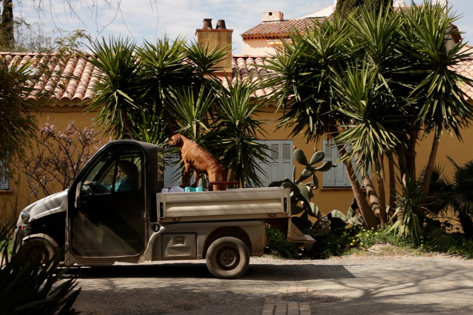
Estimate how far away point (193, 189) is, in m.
7.746
